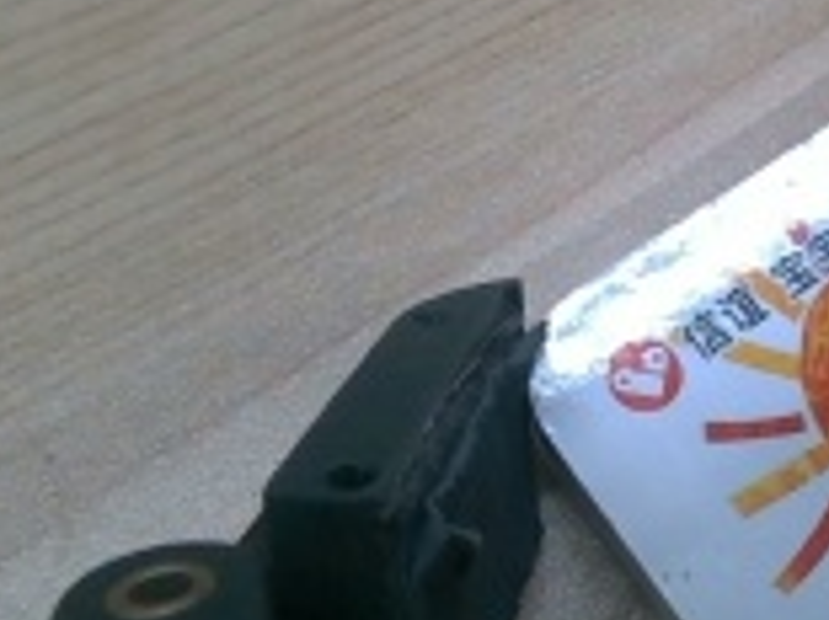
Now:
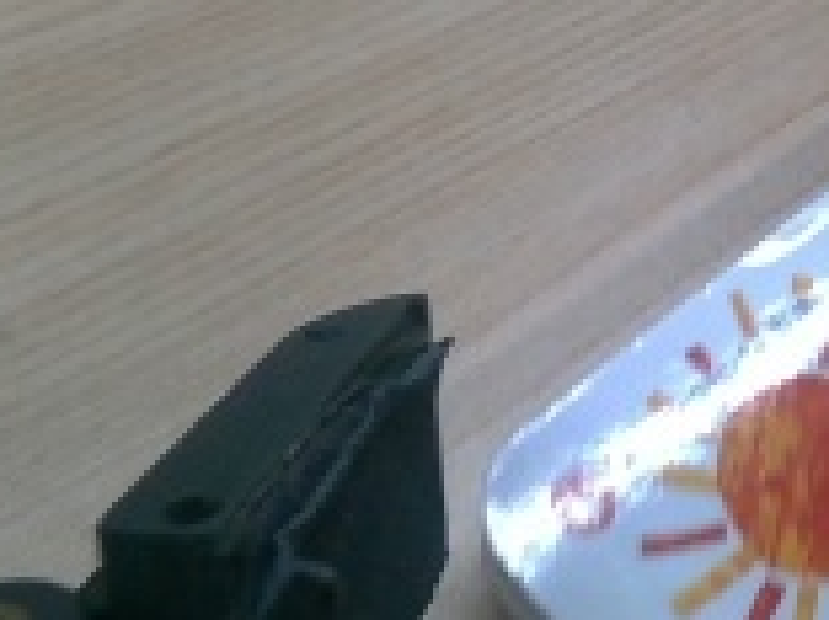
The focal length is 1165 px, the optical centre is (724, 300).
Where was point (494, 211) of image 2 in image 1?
[557, 68]
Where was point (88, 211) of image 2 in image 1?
[52, 55]
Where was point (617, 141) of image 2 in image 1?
out of view
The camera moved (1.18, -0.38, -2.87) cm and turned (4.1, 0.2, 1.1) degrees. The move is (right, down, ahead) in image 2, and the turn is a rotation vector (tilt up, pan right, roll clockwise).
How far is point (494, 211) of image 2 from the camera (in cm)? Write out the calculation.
Same point in image 1: (557, 68)
Lens distortion: small
With the camera's turn undone = (557, 68) rotated by (-4.1, -0.2, -1.1) degrees = (551, 157)
Disparity in x = 551 - 494 = 57 px
Pixels from centre = 551 - 724 = -173 px
Depth = (focal length * move right - pixels from centre * move ahead) / disparity = (1165 * 1.18 - (-173) * (-2.87)) / 57 = (1374.7 - 496.51) / 57 = 878.19 / 57 = 15.4 cm
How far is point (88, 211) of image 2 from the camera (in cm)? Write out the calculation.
Same point in image 1: (52, 55)
Lens distortion: small
With the camera's turn undone = (52, 55) rotated by (-4.1, -0.2, -1.1) degrees = (51, 153)
Disparity in y = 153 - 211 = -58 px
Pixels from centre = 153 - 300 = -147 px
Depth = (focal length * move down - pixels from centre * move ahead) / disparity = (1165 * (-0.38) - (-147) * (-2.87)) / (-58) = (-442.7 - 421.89) / (-58) = -864.59 / (-58) = 14.9 cm
